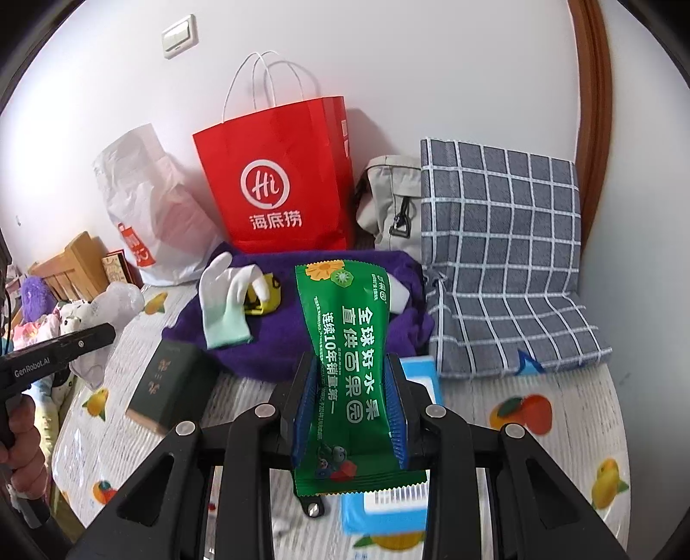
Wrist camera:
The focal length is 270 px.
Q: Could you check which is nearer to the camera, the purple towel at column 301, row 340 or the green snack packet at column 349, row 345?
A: The green snack packet.
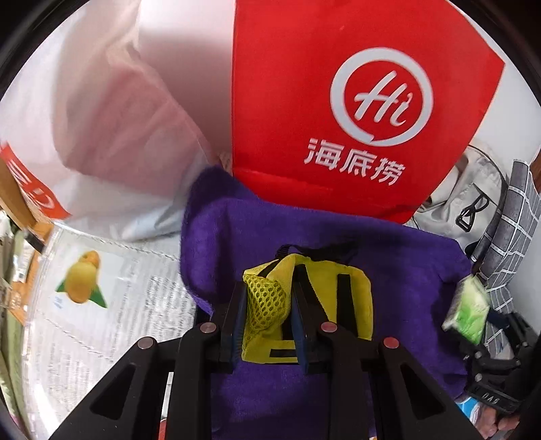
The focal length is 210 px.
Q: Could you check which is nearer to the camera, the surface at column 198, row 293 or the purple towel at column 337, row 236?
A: The surface at column 198, row 293.
